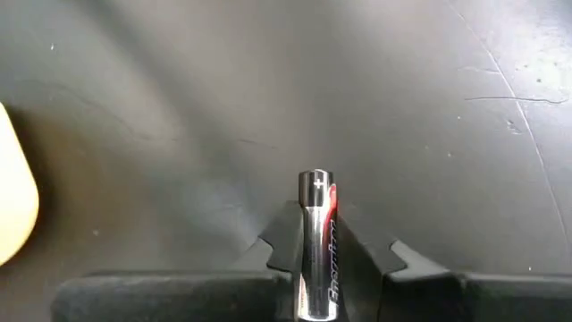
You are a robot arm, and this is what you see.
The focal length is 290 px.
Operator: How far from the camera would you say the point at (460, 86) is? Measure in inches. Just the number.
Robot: 4.8
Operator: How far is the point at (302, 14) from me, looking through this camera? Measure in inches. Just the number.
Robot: 5.1
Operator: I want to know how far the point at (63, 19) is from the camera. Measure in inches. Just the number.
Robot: 5.2
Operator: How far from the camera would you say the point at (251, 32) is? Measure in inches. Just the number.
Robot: 5.1
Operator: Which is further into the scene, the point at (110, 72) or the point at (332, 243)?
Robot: point at (110, 72)
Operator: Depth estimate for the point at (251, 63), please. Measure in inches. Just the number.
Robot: 5.0
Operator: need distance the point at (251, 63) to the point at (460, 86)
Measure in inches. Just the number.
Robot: 3.5
